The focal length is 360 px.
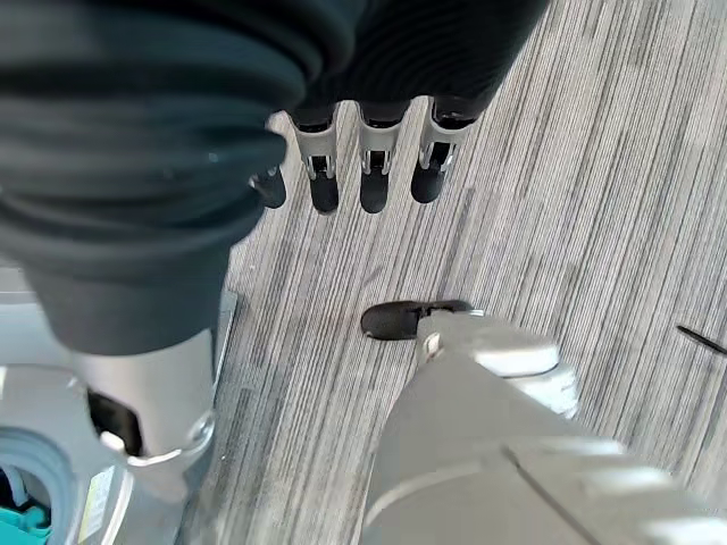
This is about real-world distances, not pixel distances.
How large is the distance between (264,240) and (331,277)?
0.127 metres

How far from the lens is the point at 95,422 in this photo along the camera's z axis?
0.063 m

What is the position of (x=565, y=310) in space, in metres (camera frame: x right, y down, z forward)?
(0.337, 0.033, 0.552)

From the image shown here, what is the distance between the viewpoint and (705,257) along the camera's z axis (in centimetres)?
52.6

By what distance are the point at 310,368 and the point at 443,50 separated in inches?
21.79

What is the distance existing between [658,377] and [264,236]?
64.5cm

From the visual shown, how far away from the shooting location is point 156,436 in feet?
0.214

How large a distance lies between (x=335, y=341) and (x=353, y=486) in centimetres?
24.4

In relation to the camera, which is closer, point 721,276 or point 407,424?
point 407,424

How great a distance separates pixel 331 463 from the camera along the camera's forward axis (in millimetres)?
596

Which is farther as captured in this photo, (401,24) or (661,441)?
(661,441)

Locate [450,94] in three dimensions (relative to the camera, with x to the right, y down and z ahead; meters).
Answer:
(0.026, -0.048, 0.088)

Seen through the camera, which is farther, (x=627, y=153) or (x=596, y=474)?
(x=627, y=153)

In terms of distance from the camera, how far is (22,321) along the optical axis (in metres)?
0.286

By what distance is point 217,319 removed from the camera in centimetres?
6.7

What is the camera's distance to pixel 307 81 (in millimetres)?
61

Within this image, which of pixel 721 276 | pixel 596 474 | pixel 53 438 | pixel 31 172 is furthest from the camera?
pixel 721 276

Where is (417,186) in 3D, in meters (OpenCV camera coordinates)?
(0.037, -0.053, 0.185)

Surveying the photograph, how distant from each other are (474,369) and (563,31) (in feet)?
1.873

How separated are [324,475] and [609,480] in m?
0.551

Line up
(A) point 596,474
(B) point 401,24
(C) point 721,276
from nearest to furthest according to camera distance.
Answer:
(B) point 401,24 < (A) point 596,474 < (C) point 721,276

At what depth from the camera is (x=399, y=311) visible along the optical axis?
1.814ft

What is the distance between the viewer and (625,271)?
54.0 cm
